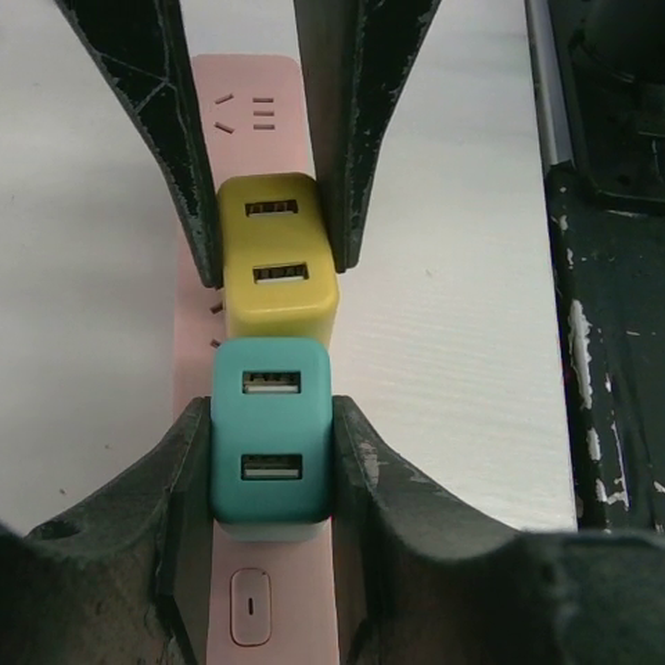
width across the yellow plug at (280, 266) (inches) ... 1.0
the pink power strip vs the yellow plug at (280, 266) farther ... pink power strip
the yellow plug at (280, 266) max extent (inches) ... 1.5
